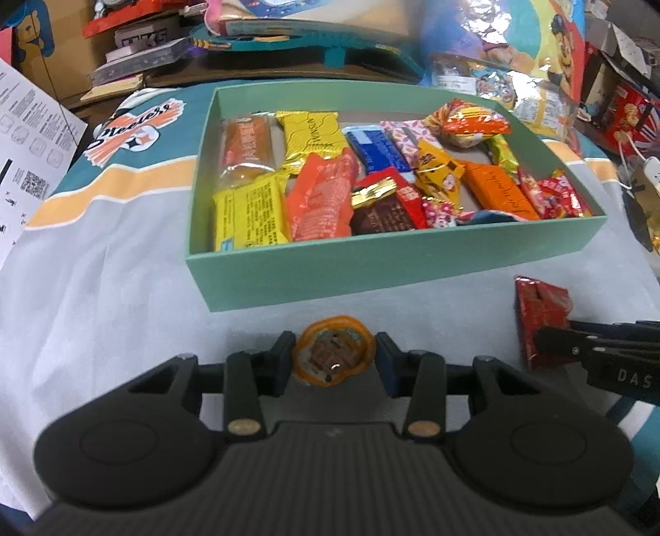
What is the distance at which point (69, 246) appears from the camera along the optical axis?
0.654 feet

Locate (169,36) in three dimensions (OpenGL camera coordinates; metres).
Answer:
(-0.378, 0.524, -0.484)

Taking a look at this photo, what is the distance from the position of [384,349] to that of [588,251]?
31.8cm

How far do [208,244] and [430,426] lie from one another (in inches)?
6.97

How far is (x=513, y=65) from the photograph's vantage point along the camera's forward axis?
36.4 cm

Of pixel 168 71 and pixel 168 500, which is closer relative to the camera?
pixel 168 500

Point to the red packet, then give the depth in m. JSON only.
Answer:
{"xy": [540, 313], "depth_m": 0.197}

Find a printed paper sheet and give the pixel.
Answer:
(24, 136)

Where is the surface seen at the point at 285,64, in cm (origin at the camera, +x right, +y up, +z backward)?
(-8.6, 35.9, -46.2)

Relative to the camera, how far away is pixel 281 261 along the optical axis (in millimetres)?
163

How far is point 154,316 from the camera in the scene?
0.181m

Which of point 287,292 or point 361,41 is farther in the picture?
point 361,41

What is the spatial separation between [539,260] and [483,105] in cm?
24.8

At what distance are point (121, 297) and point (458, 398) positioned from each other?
242mm

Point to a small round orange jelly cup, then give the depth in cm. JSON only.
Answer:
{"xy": [335, 355], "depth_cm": 14.4}

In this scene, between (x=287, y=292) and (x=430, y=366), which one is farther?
(x=287, y=292)

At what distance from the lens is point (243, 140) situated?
0.254 meters

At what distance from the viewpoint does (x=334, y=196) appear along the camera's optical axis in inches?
8.84

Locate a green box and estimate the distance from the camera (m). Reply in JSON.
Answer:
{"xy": [371, 264], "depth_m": 0.185}

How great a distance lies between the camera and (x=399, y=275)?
0.204m

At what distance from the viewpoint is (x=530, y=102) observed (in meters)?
0.396
